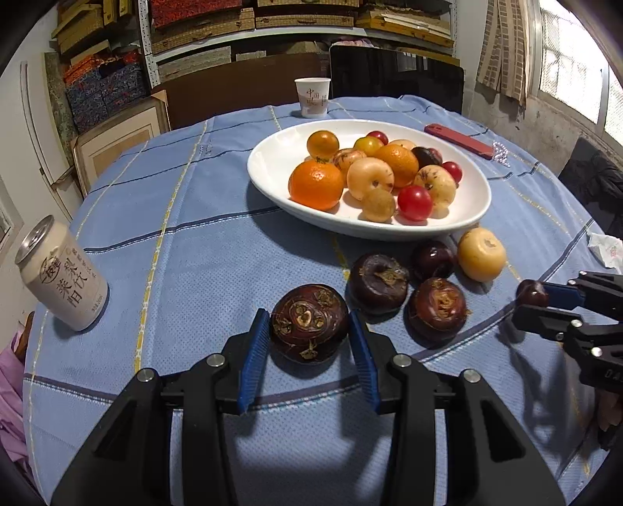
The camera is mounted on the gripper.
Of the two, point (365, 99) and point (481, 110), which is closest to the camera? Point (365, 99).
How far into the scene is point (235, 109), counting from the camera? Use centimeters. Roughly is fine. Maybe 102 centimeters.
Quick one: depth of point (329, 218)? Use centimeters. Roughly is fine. I'd say 15 centimeters.
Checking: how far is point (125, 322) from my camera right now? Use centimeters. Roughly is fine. I'd say 14 centimeters.
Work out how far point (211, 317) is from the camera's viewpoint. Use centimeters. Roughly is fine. Roughly 15 centimeters.
